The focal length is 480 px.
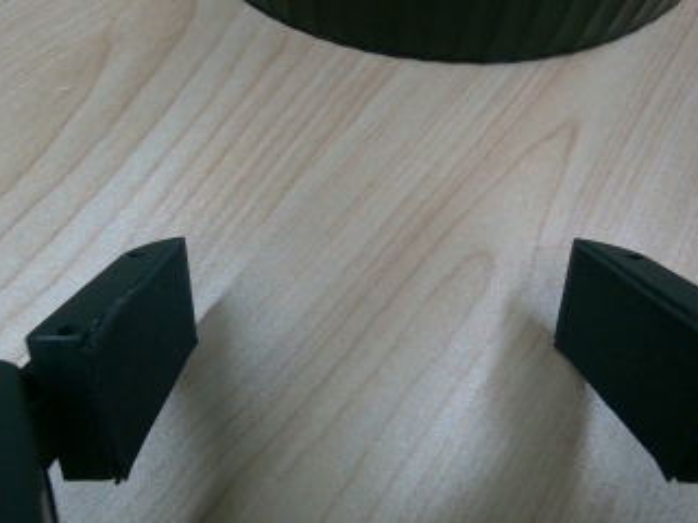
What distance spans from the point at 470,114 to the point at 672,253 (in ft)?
0.203

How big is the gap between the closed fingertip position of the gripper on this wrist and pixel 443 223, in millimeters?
24

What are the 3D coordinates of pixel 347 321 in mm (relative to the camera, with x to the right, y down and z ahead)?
(0, 13, 106)

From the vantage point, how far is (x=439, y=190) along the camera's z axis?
0.122 m

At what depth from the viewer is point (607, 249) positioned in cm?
7.9

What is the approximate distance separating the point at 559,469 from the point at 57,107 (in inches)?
6.04

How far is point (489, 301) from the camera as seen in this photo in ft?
0.356

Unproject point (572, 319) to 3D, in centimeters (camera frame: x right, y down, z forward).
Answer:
(3.9, 1.0, 8.4)

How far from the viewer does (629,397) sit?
7.0 cm

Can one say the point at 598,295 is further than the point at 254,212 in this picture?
No

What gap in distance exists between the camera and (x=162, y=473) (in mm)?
91

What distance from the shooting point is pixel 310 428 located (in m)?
0.095

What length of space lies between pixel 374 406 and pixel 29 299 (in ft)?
0.267

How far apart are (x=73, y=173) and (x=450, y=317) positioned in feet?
0.334

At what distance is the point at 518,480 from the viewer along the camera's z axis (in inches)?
3.63

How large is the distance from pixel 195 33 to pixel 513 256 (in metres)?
0.116

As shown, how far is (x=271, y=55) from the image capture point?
0.141m

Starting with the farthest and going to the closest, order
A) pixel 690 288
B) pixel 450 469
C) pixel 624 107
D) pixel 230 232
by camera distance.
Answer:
pixel 624 107
pixel 230 232
pixel 450 469
pixel 690 288

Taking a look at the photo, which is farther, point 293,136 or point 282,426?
point 293,136

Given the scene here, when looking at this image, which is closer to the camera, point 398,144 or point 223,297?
point 223,297

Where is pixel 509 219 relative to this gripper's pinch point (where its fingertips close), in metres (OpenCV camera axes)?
(0.033, -0.018, 0.005)

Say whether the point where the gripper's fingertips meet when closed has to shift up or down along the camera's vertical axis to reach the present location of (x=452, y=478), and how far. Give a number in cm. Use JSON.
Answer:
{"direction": "down", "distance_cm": 3.5}

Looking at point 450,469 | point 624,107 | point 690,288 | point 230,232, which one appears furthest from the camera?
point 624,107

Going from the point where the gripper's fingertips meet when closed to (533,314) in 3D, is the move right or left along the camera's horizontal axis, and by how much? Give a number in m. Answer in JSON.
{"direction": "right", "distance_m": 0.035}

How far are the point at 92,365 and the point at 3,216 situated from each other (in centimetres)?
7.9

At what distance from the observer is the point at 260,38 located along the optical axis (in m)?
0.145

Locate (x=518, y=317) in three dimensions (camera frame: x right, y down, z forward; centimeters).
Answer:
(3.8, 1.2, 10.7)
